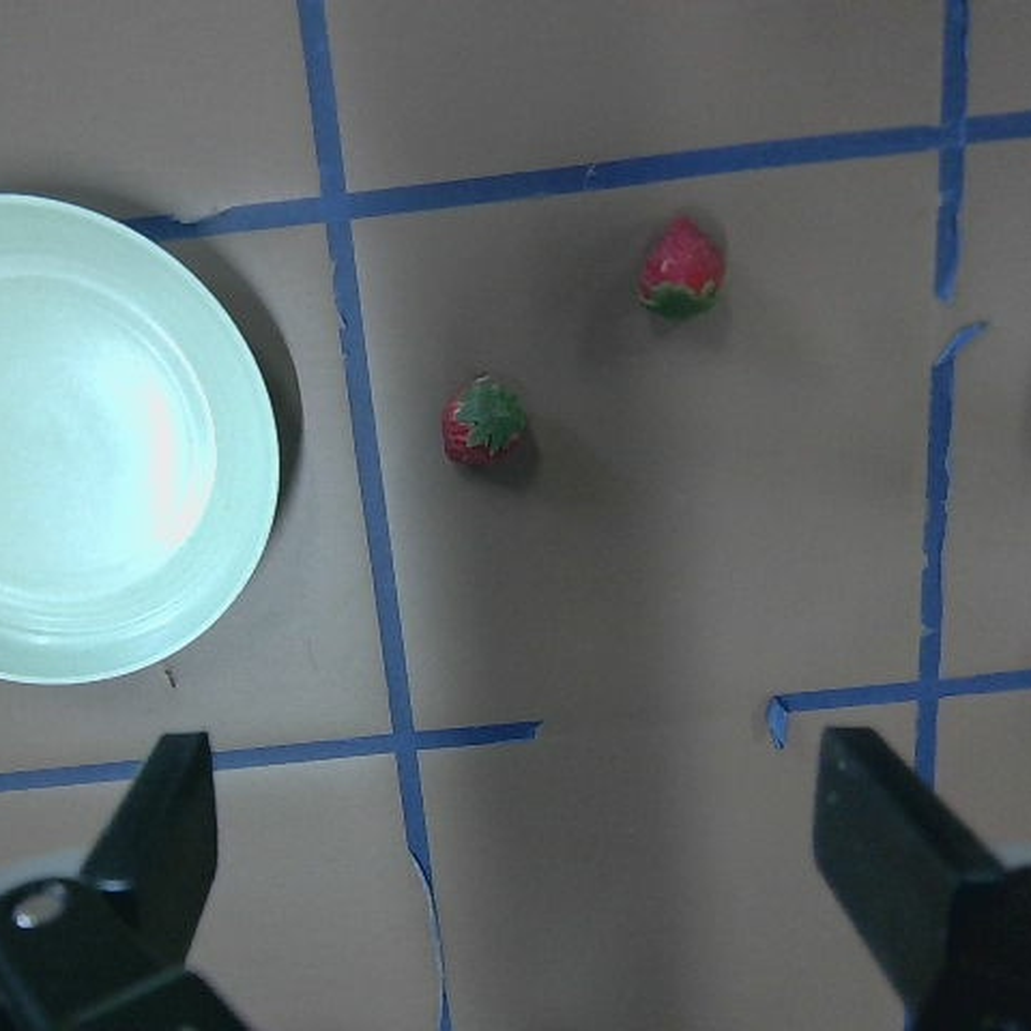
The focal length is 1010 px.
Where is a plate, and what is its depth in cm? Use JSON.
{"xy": [28, 456], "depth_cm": 41.3}
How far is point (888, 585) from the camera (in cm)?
43.7
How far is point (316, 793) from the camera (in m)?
0.468
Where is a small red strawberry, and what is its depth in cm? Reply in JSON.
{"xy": [684, 273], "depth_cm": 36.9}
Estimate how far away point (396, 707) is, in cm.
45.4
